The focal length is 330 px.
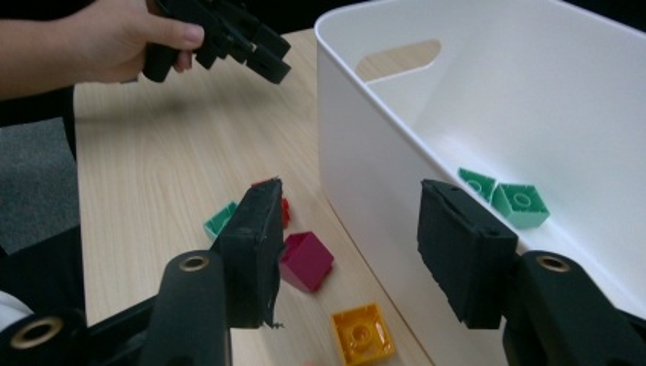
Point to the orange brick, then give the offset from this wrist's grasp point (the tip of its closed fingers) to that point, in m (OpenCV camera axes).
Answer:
(364, 334), offset (0.018, 0.091, 0.098)

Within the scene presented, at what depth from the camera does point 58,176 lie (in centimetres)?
111.1

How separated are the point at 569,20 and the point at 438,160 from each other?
208mm

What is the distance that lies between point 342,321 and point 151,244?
16.3 centimetres

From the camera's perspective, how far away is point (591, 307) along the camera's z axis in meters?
0.055

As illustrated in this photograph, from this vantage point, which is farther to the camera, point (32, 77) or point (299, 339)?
point (32, 77)

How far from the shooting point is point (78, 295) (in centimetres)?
30.5

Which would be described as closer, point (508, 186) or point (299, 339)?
point (299, 339)

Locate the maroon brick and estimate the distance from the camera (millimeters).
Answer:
(305, 260), 231 millimeters

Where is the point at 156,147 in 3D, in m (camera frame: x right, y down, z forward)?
(-0.171, -0.036, 0.338)

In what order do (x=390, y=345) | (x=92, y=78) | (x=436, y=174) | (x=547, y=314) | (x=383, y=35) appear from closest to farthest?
1. (x=547, y=314)
2. (x=436, y=174)
3. (x=390, y=345)
4. (x=383, y=35)
5. (x=92, y=78)

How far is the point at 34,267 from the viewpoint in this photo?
31.8 cm

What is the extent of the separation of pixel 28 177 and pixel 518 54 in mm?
1422

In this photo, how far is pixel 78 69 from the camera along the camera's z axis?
11.31 inches

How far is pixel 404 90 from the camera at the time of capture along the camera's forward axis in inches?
11.41

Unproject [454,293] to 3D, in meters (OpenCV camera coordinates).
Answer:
(0.032, 0.027, 0.079)

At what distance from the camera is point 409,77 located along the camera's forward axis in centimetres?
28.1

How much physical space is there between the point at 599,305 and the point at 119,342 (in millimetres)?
85

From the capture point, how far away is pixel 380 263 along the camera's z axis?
22.3 centimetres
